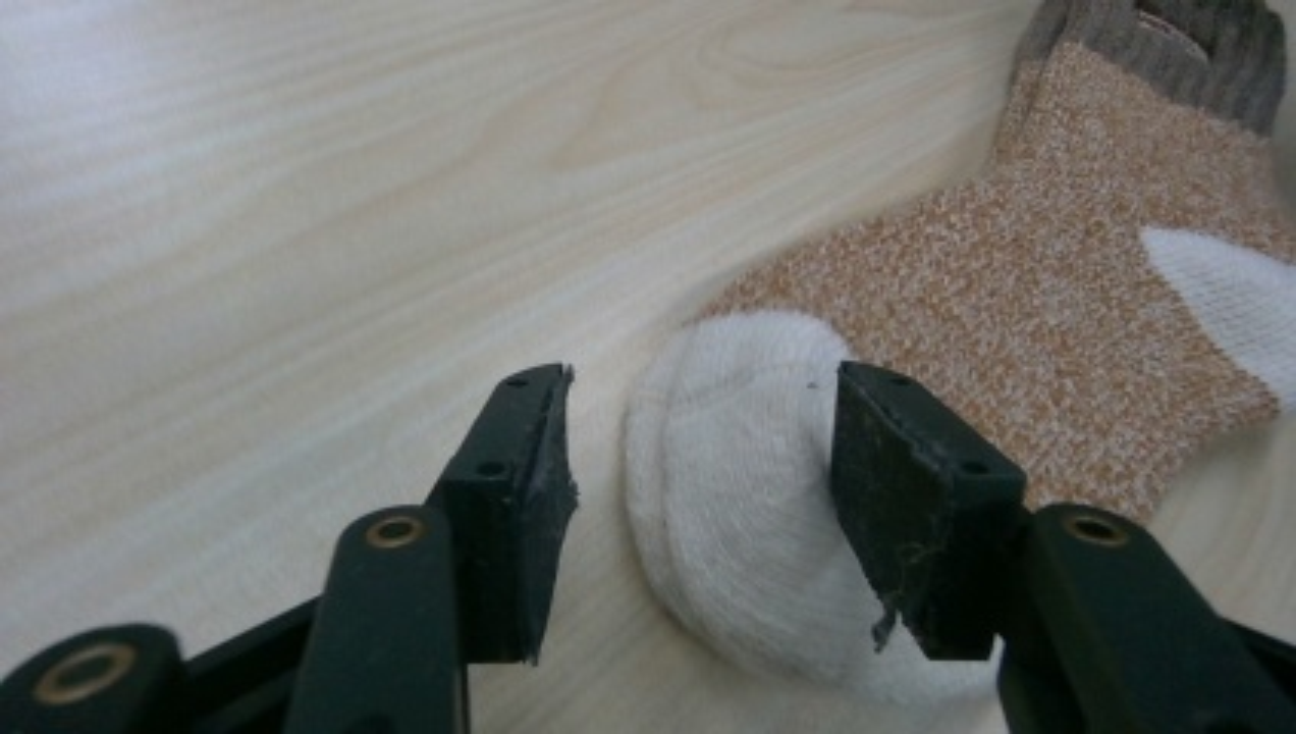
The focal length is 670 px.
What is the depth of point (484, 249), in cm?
15.9
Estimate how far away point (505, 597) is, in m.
0.072
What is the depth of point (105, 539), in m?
0.109
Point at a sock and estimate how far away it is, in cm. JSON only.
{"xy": [1074, 289], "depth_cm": 19.6}
